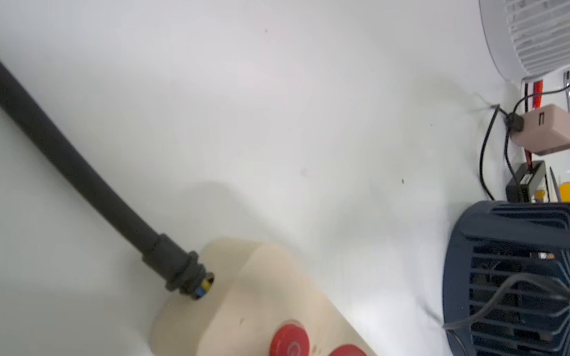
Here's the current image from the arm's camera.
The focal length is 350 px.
[request] In this image, which is closer: the surface at (142,273) or the dark blue fan at (542,300)?
[reply] The surface at (142,273).
[request] I need to know which is nearer the camera, the surface at (325,240) or the pink adapter at (542,127).
[reply] The surface at (325,240).
[request] Depth ordering question: the surface at (16,54) in front of the surface at (235,232) relative to the camera? Yes or no?
[reply] Yes.
[request] Depth reading at the surface at (436,226)? No need to be exact.
[reply] 24 cm.
[request] please estimate depth for the surface at (306,28)
No need to be exact.
[reply] 17 cm.
[request] Estimate the distance that separates the dark blue fan at (542,300) and the pink adapter at (542,127). No need to be exact.
[reply] 19 cm.
[request] the depth at the surface at (453,249)? No need to be exact.
[reply] 24 cm.
[request] How long would a straight line from the surface at (235,232) to the surface at (306,28) be? No need to be exact.
[reply] 10 cm.
